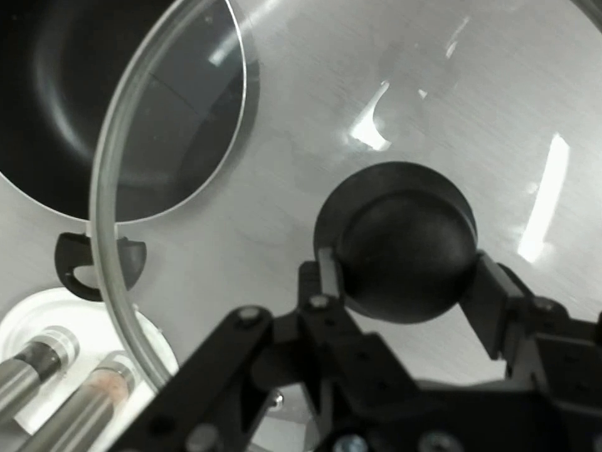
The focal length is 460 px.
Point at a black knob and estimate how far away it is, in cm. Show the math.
Position in the image: (396, 223)
Opposite edges: (359, 171), (442, 312)
Span in pixels = sqrt((442 - 359)^2 + (312 - 171)^2) = 164 px
Physical span: about 5.9 cm
Distance = focal length * physical span / span in pixels = 460 * 5.9 / 164 = 16.5 cm
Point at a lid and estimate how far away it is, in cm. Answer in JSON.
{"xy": [485, 90], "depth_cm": 44.4}
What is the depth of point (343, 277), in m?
0.157
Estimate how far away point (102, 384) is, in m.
0.501
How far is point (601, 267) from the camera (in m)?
0.480
